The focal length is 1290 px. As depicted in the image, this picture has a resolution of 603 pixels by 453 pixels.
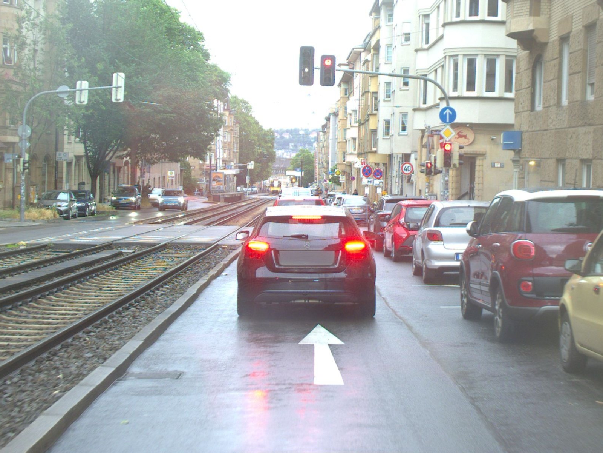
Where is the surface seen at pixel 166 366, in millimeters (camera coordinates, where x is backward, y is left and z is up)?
(-11853, 1235, -1274)

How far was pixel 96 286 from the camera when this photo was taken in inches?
883

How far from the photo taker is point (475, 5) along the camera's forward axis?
55.3m

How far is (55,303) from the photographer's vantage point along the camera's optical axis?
1902 centimetres

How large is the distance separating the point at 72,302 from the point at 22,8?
5273 cm

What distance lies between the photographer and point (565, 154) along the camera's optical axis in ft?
112

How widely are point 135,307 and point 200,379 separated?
6.68 meters

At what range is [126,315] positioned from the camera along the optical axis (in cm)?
1658

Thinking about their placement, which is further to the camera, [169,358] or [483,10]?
[483,10]

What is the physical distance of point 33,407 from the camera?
9.26 m

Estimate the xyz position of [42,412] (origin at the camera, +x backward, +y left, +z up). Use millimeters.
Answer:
(-9141, 1829, -1304)

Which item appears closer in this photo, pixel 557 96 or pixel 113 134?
pixel 557 96

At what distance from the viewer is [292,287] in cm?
1560

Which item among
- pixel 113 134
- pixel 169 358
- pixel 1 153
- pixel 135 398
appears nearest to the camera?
pixel 135 398

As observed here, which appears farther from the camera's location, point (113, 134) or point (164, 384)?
point (113, 134)

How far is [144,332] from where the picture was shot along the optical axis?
1417cm

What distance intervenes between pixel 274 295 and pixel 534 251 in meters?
3.60

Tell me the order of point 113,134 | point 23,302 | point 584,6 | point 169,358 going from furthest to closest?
1. point 113,134
2. point 584,6
3. point 23,302
4. point 169,358

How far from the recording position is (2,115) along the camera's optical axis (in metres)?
67.8

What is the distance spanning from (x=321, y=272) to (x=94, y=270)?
11.7 meters

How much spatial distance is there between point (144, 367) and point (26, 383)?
1.49 m

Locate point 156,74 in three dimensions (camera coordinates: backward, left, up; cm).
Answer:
(-7915, 888, 925)

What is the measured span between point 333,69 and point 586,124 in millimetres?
13466
